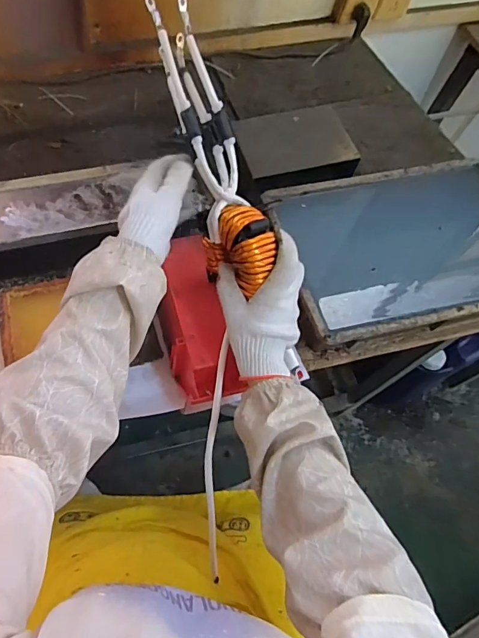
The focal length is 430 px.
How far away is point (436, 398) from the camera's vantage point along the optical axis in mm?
1604

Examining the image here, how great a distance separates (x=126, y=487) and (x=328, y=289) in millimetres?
917

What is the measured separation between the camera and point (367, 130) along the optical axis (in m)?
1.044

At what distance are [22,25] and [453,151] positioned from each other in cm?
93.7

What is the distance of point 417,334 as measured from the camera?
77.6 centimetres

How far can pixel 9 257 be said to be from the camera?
64.6cm

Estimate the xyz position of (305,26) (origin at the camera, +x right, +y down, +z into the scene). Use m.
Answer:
(0.147, -0.718, 1.133)

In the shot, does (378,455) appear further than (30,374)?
Yes

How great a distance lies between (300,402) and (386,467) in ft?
3.692

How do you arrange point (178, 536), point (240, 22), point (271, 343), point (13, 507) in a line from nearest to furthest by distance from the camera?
point (13, 507) → point (271, 343) → point (178, 536) → point (240, 22)

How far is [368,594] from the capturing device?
34.9cm

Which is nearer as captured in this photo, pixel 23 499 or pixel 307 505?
pixel 23 499

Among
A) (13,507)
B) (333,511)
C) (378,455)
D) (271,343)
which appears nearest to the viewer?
(13,507)

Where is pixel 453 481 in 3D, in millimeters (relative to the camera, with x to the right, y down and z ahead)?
(646, 515, 1501)

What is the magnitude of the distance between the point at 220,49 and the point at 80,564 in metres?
1.125

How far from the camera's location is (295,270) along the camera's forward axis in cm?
48.3

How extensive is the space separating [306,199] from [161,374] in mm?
395

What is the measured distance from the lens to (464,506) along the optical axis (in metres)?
1.474

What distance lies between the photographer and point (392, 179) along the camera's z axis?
843 millimetres

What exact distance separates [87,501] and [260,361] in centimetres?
41.9

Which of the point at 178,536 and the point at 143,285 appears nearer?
the point at 143,285

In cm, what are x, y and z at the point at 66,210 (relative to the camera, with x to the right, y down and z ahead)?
(-27.8, -17.1, 65.3)

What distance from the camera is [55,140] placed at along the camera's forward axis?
82.3 cm
